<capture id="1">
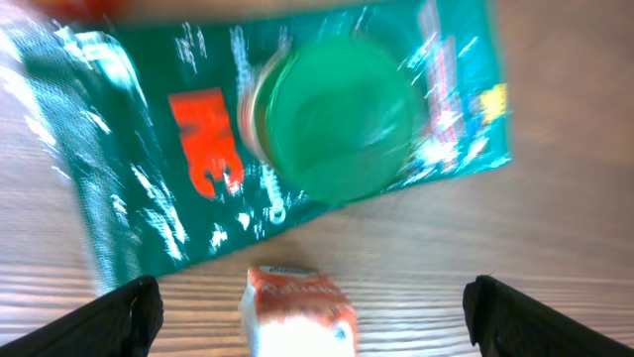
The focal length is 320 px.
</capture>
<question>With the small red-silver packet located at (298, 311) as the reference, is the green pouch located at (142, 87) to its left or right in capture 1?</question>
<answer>left</answer>
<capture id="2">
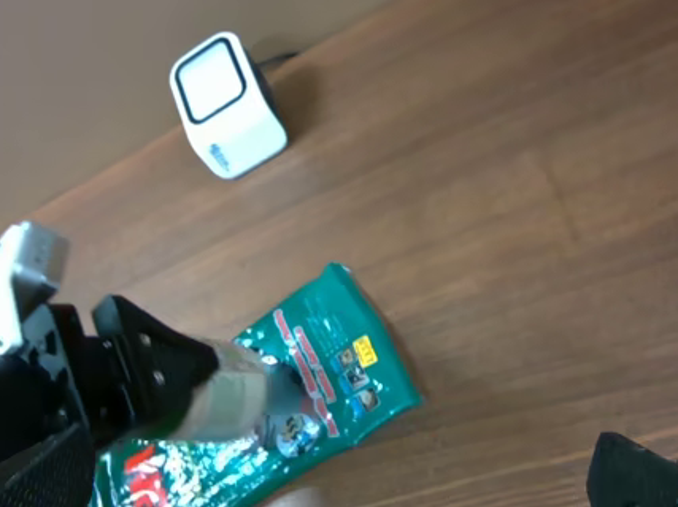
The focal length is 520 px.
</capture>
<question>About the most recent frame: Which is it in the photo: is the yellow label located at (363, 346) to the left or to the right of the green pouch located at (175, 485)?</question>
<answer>right</answer>
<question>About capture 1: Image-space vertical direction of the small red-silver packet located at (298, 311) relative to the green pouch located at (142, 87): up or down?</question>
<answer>down</answer>
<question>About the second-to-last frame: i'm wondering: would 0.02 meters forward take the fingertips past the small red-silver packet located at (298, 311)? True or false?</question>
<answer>false</answer>
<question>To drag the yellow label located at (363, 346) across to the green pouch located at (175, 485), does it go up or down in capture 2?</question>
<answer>down</answer>
